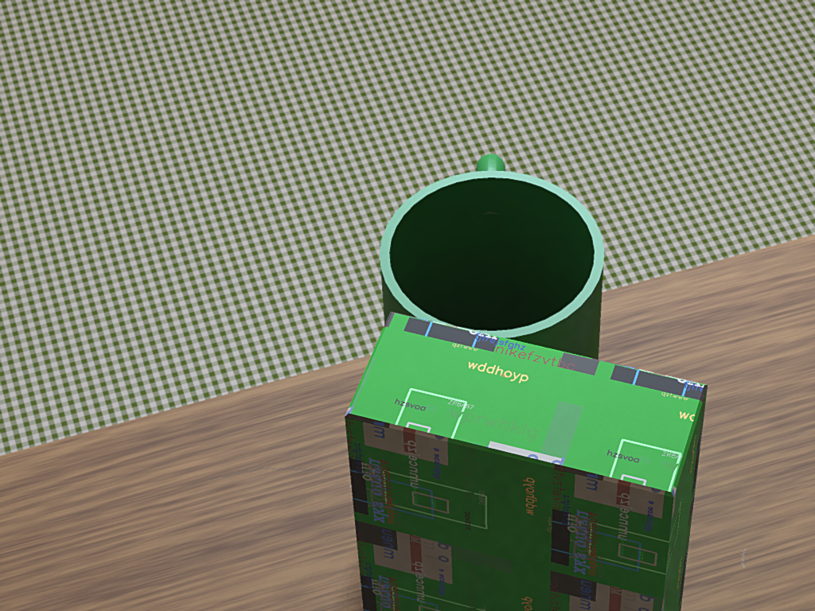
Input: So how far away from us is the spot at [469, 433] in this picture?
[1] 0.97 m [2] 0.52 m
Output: [2]
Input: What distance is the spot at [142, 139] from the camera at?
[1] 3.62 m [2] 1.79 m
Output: [2]
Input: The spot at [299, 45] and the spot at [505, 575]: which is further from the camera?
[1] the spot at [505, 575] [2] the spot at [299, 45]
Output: [2]
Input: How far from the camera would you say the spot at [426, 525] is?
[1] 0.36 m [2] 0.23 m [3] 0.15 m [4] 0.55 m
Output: [4]
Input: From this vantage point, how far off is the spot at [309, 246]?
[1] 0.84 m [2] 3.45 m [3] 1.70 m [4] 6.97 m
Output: [3]
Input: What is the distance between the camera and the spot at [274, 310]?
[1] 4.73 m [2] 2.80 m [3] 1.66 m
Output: [3]
